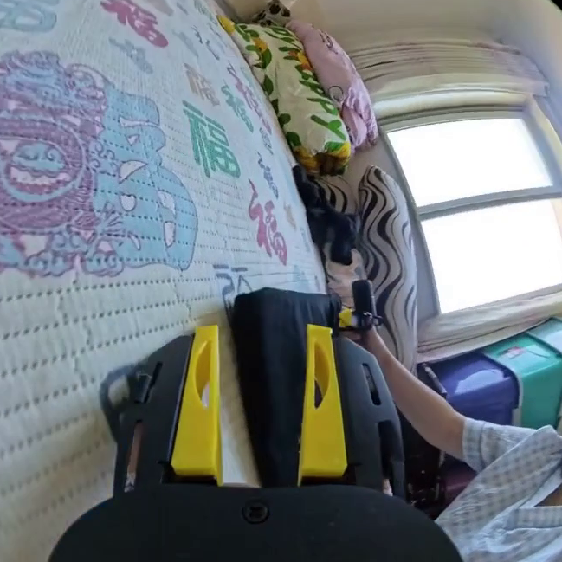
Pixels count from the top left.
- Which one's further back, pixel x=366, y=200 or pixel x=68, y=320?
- Pixel x=366, y=200.
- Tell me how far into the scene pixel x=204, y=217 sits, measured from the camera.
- 0.243 m.
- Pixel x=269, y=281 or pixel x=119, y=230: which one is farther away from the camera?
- Pixel x=269, y=281.
